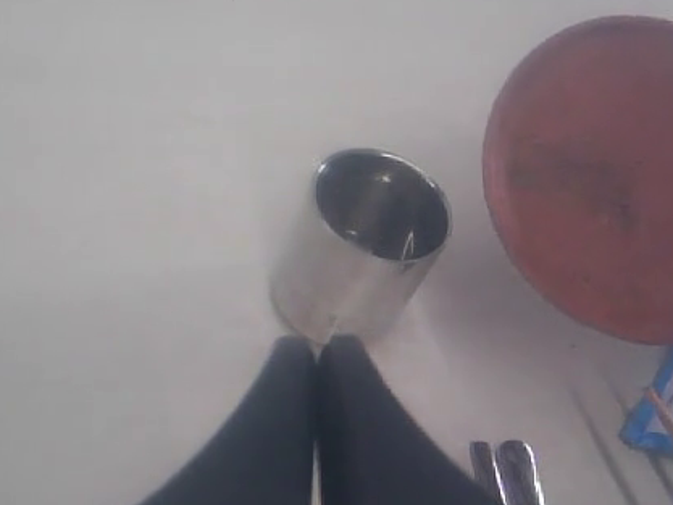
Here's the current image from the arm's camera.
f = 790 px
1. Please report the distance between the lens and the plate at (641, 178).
369 mm.
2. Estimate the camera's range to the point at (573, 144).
360 mm.
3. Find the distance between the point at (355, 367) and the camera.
106 mm.
